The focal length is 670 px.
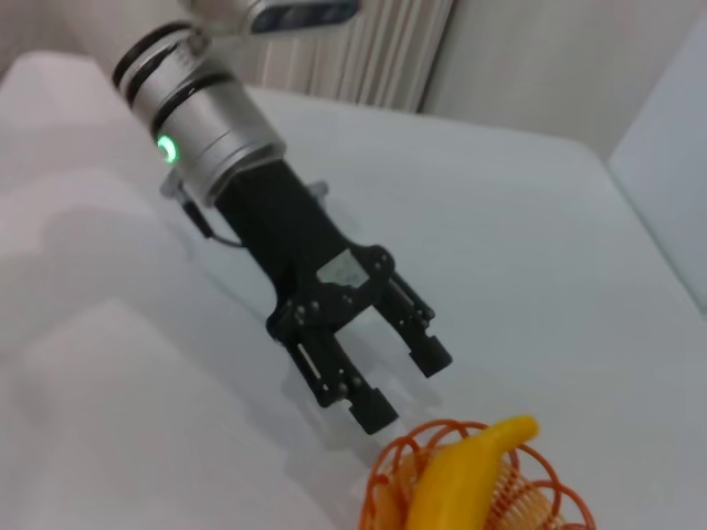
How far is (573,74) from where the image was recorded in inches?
43.64

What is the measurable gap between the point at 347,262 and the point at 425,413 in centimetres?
13.2

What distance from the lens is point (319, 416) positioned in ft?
1.333

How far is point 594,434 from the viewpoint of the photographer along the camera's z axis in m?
0.448

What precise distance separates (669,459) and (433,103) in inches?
56.91

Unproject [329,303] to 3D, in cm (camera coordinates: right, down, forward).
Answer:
(-1.5, 1.8, 33.3)

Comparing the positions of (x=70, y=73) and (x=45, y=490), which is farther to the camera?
(x=70, y=73)

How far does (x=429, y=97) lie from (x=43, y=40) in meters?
0.950

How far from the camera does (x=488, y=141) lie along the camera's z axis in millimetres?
730

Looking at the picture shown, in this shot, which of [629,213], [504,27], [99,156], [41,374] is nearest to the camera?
[41,374]

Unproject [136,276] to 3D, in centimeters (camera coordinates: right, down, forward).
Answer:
(-15.2, 0.7, 45.8)

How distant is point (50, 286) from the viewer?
43.5cm

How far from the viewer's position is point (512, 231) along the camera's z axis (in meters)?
0.608

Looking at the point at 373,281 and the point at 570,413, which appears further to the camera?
the point at 570,413

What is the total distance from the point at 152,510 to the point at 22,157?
0.318 meters

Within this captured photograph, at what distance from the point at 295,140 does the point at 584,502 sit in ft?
1.317

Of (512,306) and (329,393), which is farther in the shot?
(512,306)

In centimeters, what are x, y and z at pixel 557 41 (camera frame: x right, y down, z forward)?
(34.1, -39.0, 116.7)

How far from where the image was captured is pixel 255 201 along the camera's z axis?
0.344 m

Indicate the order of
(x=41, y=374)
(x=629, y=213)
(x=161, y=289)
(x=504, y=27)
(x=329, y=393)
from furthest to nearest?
(x=504, y=27)
(x=629, y=213)
(x=161, y=289)
(x=41, y=374)
(x=329, y=393)

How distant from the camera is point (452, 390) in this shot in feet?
1.466

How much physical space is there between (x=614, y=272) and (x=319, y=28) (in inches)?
15.08

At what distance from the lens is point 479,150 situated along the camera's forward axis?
71.0 cm
